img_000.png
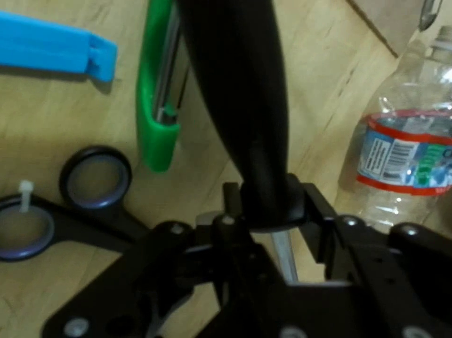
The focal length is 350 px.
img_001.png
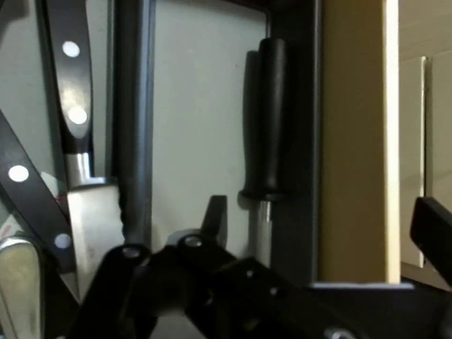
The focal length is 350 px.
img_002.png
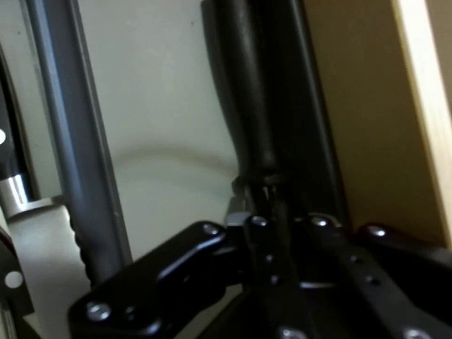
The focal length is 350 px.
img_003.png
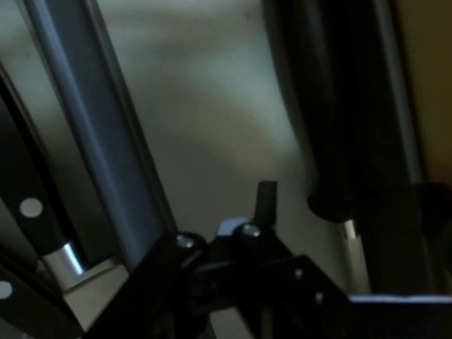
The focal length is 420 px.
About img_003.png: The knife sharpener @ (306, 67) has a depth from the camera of 17 cm.
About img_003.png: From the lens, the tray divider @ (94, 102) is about 16 cm away.
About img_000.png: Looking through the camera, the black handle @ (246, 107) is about 11 cm away.
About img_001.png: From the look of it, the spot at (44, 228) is 18 cm from the camera.
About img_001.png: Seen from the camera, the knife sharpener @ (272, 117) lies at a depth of 23 cm.
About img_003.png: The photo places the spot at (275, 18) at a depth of 18 cm.
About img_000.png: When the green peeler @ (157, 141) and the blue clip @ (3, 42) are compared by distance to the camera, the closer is the blue clip.
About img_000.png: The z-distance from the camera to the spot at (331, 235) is 13 cm.
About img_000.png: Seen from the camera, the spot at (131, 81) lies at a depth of 13 cm.
